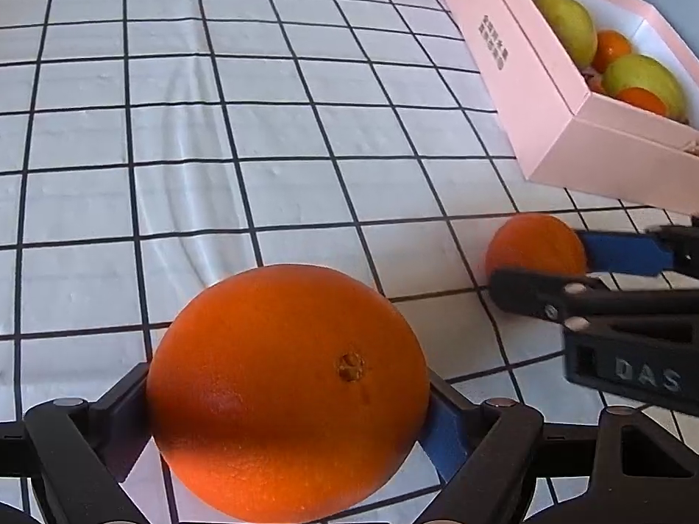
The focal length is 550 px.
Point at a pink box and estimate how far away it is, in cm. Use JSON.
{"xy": [583, 140], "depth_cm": 25.7}
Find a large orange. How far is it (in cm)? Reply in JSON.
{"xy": [288, 382], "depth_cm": 10.4}
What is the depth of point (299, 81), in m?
0.292
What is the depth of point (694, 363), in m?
0.109
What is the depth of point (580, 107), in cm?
24.1
